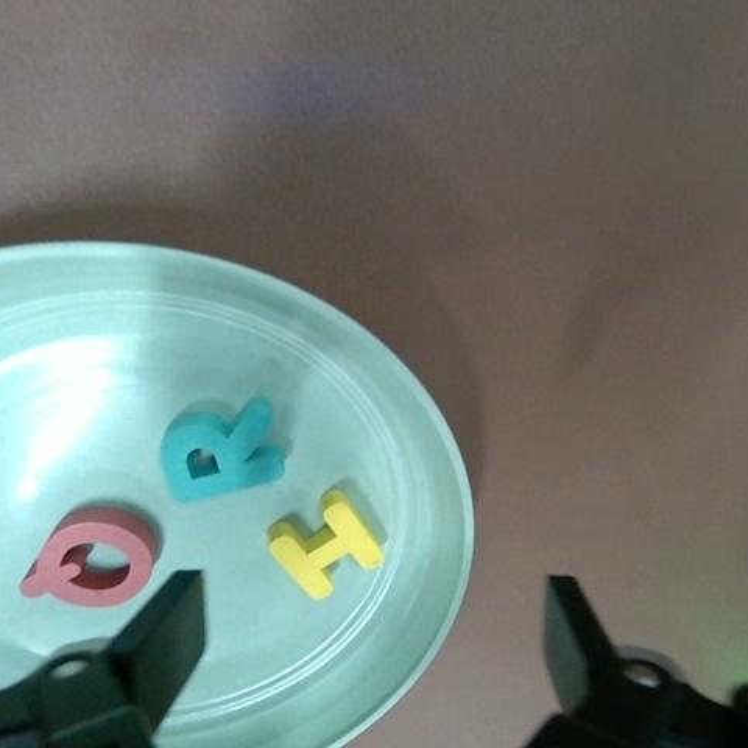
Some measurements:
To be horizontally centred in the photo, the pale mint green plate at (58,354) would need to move right.
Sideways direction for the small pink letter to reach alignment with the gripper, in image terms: right.
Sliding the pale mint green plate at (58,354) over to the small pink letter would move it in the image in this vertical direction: down.
